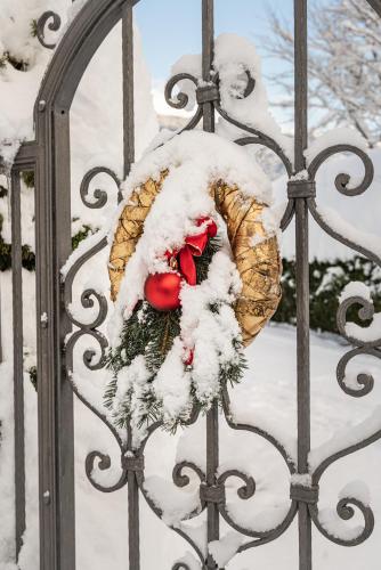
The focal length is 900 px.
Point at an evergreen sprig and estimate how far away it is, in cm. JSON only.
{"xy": [155, 349], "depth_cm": 151.9}
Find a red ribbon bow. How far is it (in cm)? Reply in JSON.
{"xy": [193, 250], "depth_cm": 151.7}
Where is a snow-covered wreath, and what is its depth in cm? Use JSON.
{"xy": [187, 278], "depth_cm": 151.6}
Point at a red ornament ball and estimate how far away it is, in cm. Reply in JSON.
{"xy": [163, 291], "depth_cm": 149.7}
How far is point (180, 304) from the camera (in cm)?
152.3
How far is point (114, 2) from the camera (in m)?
1.719
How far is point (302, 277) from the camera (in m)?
1.594
